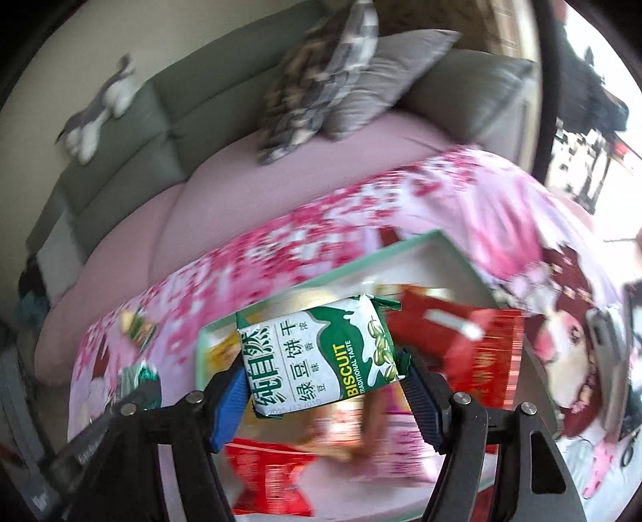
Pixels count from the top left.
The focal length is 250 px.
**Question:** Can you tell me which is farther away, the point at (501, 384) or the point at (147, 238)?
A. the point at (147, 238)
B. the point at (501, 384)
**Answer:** A

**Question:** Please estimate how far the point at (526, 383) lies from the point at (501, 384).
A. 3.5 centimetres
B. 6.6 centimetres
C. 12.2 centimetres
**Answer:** A

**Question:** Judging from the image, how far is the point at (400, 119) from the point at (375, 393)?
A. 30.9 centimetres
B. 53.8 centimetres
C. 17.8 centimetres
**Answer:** B

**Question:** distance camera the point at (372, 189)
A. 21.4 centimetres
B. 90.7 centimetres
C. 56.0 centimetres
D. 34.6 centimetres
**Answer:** D

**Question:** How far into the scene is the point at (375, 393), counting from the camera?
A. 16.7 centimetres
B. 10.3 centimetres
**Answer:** A

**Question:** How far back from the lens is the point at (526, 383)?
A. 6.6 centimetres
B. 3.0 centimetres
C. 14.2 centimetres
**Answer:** C

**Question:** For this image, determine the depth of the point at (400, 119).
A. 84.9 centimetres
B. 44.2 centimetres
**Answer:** B

